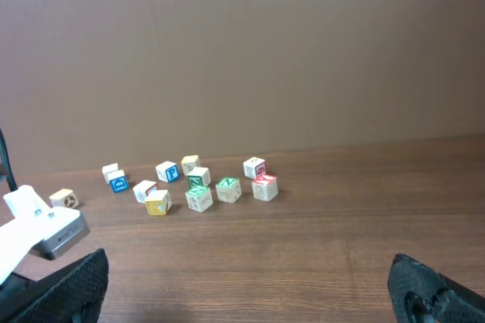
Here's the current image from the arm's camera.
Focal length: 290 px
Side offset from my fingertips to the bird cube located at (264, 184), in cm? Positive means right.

+2.3

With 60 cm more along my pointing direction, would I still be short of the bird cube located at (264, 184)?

Nope.

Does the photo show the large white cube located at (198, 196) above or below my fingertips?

Above.

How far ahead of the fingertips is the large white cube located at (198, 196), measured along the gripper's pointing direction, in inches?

12.6

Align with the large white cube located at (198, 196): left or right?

left

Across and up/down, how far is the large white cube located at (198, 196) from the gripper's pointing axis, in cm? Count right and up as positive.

[-8.0, -16.9]

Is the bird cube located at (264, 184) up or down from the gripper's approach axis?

down

